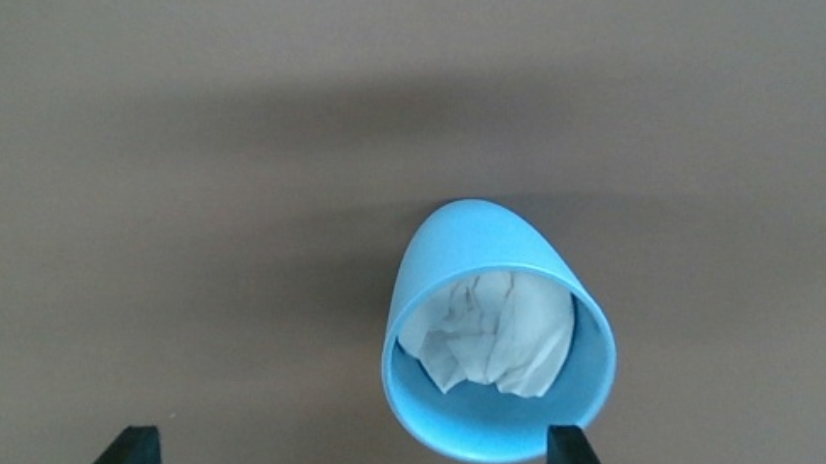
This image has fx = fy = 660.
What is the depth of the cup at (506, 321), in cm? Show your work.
Physical size ≈ 7.9 cm
Edge pixels: (392, 407), (571, 273)
Size in the image = √((571 − 392)² + (407 − 273)²) = 224 px
Depth = focal length × physical size / size in the image = 660 × 7.9 / 224 = 23.3 cm
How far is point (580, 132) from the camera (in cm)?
30.3
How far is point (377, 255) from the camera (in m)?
0.322
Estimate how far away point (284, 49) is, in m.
0.291
